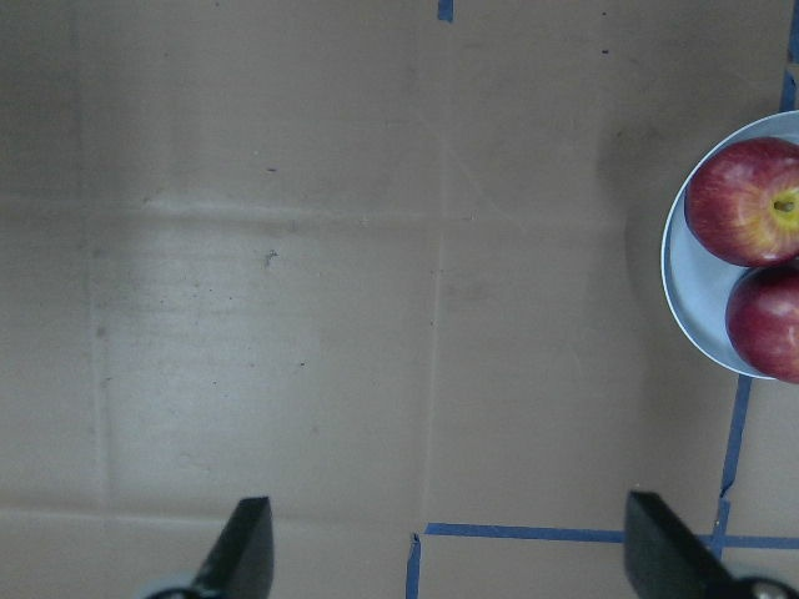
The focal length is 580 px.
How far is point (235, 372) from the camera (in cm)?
42.6
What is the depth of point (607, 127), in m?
0.39
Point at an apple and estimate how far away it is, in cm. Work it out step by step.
Pixel: (742, 194)
Edges: (741, 141), (741, 265)
Size in the image = 265 - 141 = 124 px
Physical size ≈ 7.5 cm
Depth = focal length * physical size / size in the image = 580 * 7.5 / 124 = 35.1 cm
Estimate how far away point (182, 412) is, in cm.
43.2
